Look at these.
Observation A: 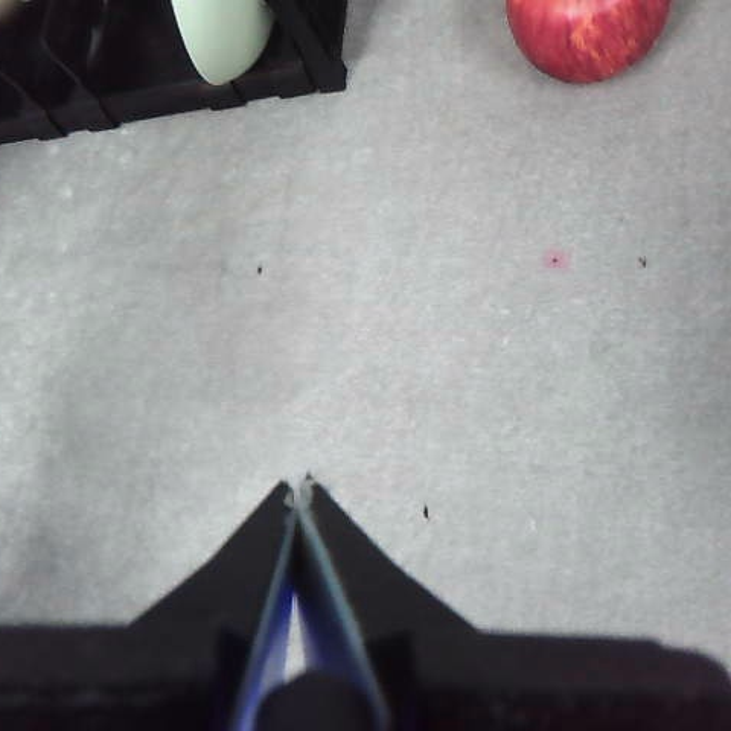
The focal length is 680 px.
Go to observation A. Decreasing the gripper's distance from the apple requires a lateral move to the right.
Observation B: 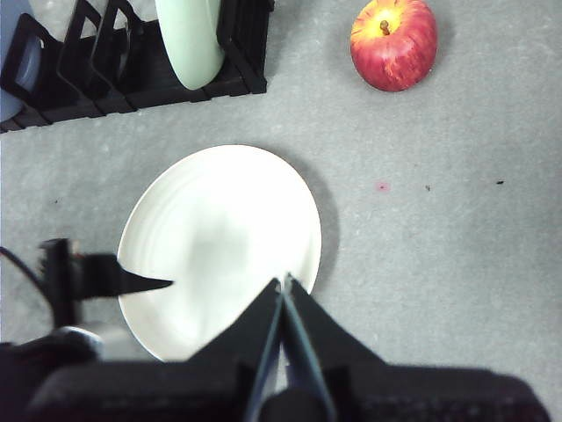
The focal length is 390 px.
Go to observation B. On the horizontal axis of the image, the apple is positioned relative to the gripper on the right.
